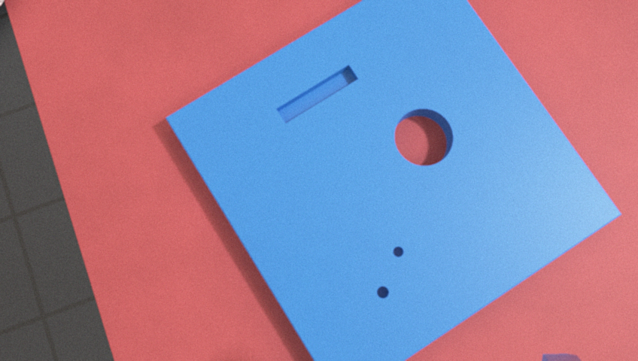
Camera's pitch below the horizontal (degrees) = 81
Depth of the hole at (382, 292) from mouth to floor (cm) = 0.6
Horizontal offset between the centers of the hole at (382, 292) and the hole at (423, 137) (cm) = 6.6
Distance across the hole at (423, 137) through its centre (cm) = 2.5
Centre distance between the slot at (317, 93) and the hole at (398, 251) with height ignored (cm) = 7.4
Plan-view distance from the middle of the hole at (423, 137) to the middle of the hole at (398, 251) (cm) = 4.9
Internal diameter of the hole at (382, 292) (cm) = 0.5
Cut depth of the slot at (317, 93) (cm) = 0.5
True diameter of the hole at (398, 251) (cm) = 0.4
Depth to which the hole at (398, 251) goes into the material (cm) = 0.5
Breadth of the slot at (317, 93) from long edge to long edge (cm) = 0.8
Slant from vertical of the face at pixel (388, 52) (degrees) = 90
